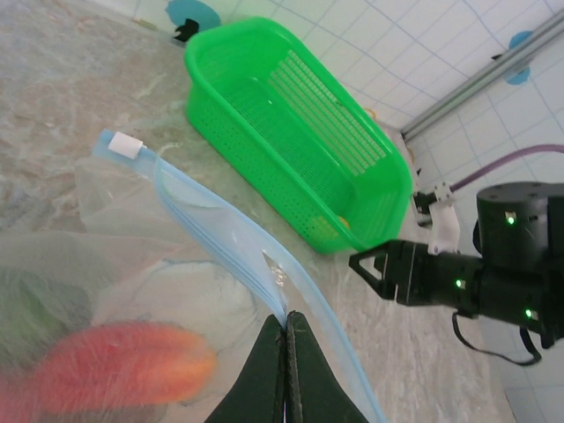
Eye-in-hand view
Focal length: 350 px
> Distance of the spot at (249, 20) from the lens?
51.6 cm.
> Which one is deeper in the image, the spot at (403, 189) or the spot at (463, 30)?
The spot at (463, 30).
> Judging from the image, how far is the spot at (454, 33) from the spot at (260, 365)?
81.1 cm.
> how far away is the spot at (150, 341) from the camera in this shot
32.4 cm.
